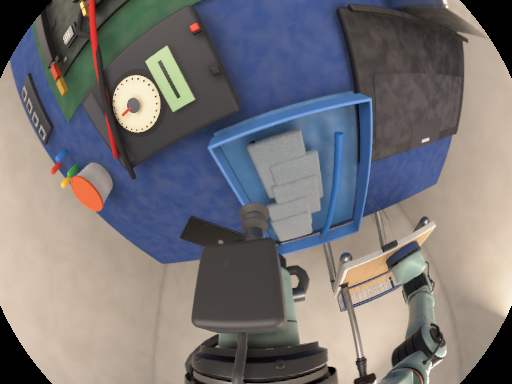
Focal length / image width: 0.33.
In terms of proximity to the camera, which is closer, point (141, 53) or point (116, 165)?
point (141, 53)

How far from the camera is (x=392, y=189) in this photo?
1.806ft

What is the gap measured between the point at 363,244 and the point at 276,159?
1.89 metres

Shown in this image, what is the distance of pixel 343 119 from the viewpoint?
1.179ft

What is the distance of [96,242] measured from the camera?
135.8cm

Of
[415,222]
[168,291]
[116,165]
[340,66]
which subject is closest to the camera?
[340,66]

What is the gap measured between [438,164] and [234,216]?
99.5cm

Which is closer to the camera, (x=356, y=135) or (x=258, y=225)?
(x=258, y=225)

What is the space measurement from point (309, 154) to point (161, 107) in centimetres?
34.9

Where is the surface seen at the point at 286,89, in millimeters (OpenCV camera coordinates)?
(67, -224, 318)

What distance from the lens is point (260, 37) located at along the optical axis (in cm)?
23.7

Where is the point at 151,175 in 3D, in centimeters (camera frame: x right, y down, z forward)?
(-31.8, -5.0, 44.5)

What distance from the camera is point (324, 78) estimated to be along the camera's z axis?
0.30 meters

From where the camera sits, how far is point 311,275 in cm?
166.1

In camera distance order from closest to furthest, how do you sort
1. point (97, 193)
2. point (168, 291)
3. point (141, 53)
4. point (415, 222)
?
point (141, 53), point (97, 193), point (415, 222), point (168, 291)

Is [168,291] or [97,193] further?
[168,291]

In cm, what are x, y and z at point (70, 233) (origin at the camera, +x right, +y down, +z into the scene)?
(-209.7, 46.9, 102.3)

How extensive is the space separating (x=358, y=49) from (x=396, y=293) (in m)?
2.03

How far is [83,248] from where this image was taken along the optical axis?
3.753 feet

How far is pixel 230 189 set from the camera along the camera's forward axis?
0.50m

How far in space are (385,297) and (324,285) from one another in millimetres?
716

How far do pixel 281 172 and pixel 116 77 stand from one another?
456 millimetres

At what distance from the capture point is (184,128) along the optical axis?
1.042ft
